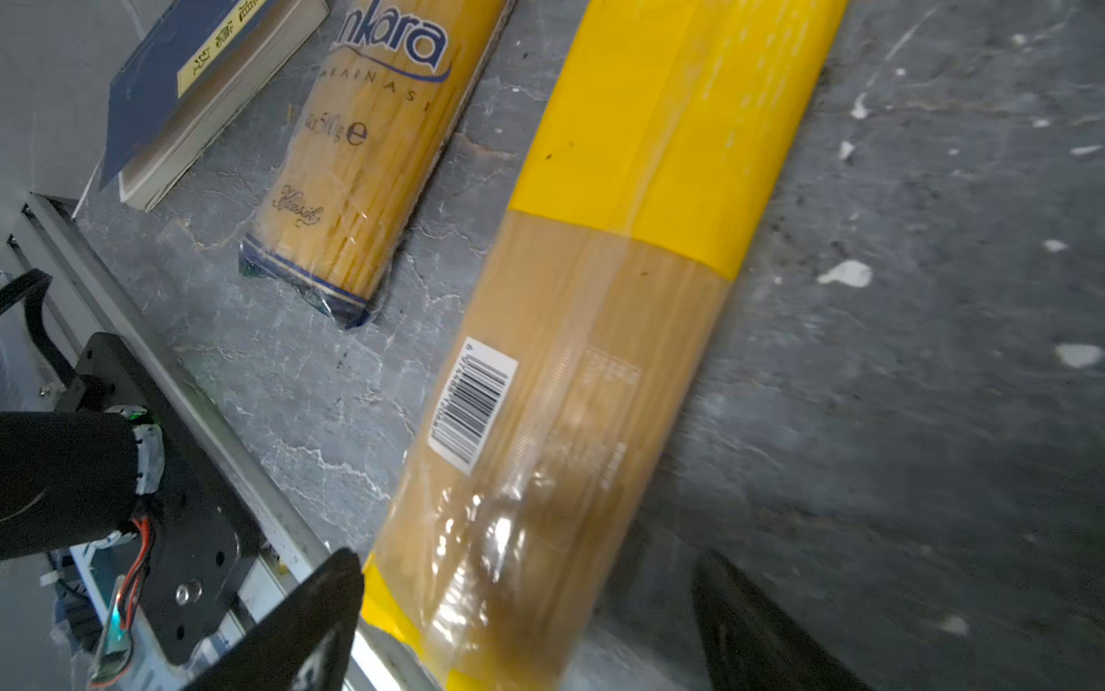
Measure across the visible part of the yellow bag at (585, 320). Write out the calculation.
True span ≈ 7.9 cm
Edges: (479, 277), (698, 366)
Apparent span = √((698 − 479)² + (366 − 277)²) = 236 px
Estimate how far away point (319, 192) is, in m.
0.16
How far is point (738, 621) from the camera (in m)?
0.08
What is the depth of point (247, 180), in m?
0.24
